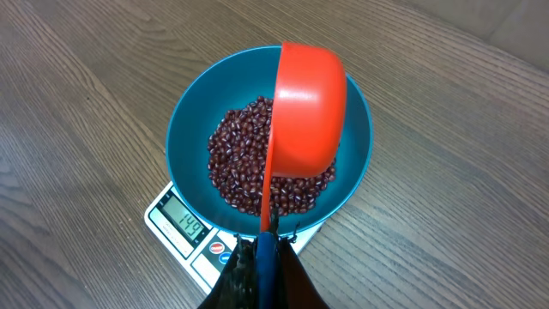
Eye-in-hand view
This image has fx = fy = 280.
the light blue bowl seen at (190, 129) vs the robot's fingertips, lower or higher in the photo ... higher
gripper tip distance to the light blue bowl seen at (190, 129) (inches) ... 7.5
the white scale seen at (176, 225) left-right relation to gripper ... left
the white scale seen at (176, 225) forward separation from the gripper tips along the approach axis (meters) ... 0.166
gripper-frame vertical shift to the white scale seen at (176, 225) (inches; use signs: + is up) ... -4.8
